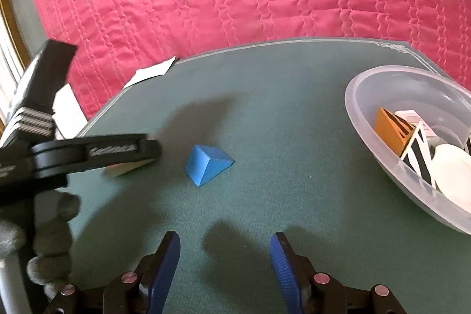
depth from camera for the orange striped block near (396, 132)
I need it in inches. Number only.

4.3

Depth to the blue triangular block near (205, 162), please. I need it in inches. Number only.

7.0

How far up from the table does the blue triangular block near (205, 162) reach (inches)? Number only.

0.7

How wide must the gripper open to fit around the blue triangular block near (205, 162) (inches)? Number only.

1.4

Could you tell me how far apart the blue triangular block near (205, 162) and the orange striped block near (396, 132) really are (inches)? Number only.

5.9

